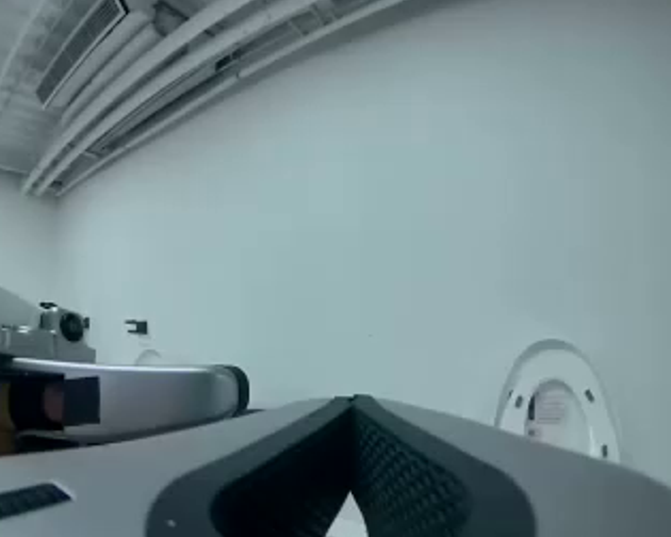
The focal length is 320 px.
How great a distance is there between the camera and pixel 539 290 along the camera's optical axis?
40.32 inches

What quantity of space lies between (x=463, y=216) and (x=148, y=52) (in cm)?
187.7

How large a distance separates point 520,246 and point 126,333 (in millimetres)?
2727

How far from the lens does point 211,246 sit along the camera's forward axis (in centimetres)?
184.5

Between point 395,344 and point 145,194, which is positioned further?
point 145,194

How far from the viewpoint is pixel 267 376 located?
1615mm

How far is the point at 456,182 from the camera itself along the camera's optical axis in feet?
3.862

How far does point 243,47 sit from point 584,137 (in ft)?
6.121

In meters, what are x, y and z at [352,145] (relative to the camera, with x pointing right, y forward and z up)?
(0.074, 1.408, 0.562)

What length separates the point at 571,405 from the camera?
0.879m

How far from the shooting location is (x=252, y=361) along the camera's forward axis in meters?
1.663

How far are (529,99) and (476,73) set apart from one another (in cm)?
25.4

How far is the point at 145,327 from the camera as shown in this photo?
2.189 metres

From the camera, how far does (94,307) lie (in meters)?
2.678

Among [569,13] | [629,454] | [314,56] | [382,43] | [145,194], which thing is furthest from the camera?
[145,194]

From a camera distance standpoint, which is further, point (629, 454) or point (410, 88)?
point (410, 88)

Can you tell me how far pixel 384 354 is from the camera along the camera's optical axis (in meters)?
1.312

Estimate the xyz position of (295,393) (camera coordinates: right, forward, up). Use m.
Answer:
(-0.201, 1.529, -0.608)

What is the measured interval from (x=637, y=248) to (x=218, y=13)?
6.667ft

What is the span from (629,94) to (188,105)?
239.9 cm

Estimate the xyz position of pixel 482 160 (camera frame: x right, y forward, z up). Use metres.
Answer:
(0.569, 1.128, 0.415)

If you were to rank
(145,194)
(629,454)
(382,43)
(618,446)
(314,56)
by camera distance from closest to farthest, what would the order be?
1. (618,446)
2. (629,454)
3. (382,43)
4. (314,56)
5. (145,194)
